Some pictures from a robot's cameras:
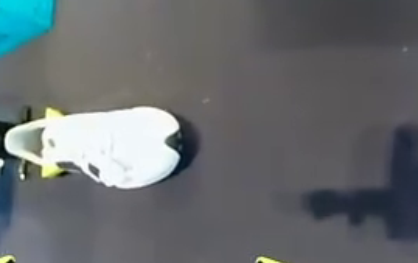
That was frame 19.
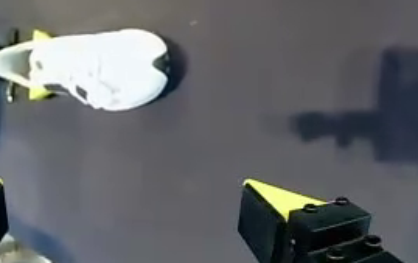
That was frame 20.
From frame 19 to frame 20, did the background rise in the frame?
yes
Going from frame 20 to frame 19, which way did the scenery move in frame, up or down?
down
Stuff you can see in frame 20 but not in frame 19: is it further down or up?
down
